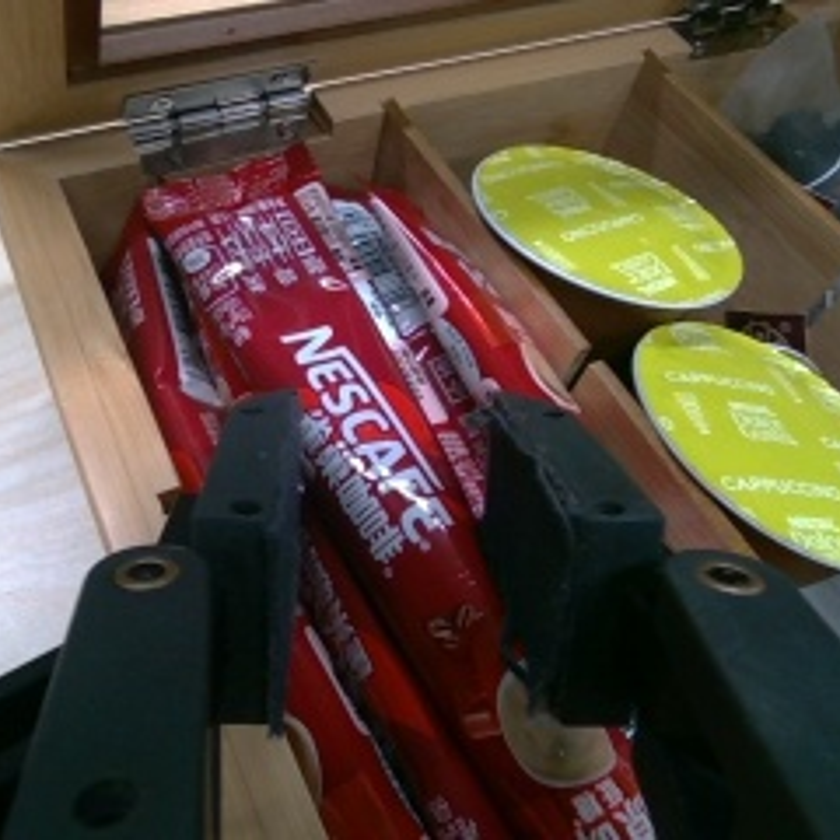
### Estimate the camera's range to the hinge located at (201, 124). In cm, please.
Somewhere near 14.4 cm.

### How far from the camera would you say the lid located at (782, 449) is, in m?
Roughly 0.118 m.

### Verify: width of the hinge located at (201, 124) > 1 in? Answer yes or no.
No.

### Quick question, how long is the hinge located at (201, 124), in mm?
I'd guess 36 mm.

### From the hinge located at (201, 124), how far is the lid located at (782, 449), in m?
That's roughly 0.116 m.

